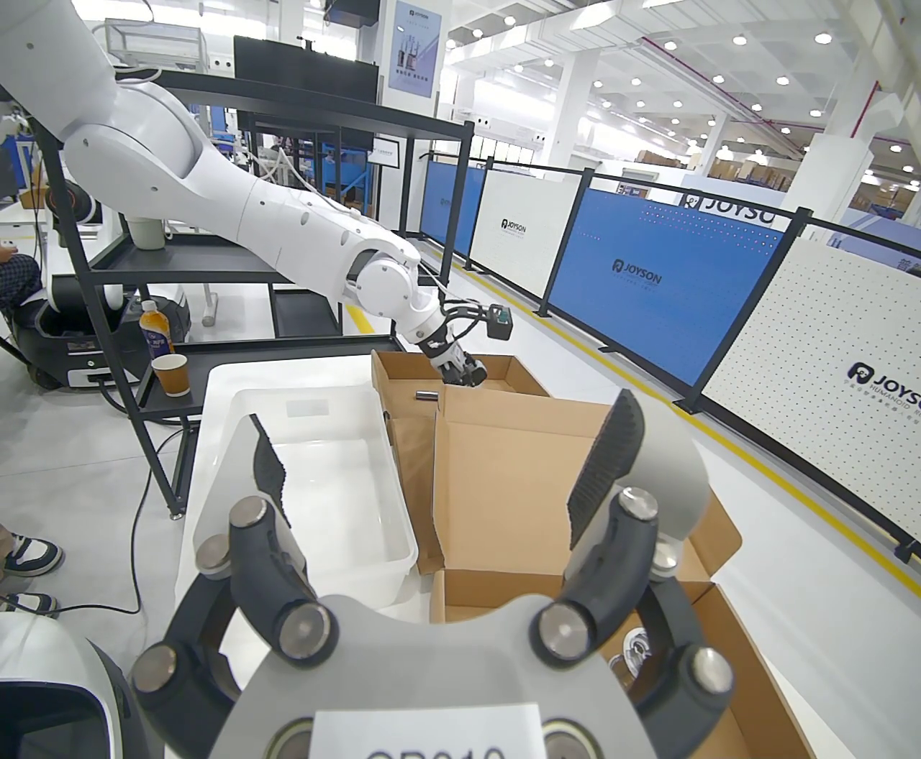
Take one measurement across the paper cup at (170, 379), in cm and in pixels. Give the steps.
Real size ≈ 13.1 cm
Endpoints: (168, 354), (172, 396)
Apparent size = √((172 − 168)² + (396 − 354)²) = 42 px
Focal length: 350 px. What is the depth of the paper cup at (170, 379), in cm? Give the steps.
Depth = focal length × real size / apparent size = 350 × 13.1 / 42 = 109.2 cm
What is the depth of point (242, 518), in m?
0.07
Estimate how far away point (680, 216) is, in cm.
194.3
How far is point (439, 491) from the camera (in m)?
0.36
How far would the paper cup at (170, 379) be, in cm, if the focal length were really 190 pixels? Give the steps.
Depth = focal length × real size / apparent size = 190 × 13.1 / 42 = 59.3 cm
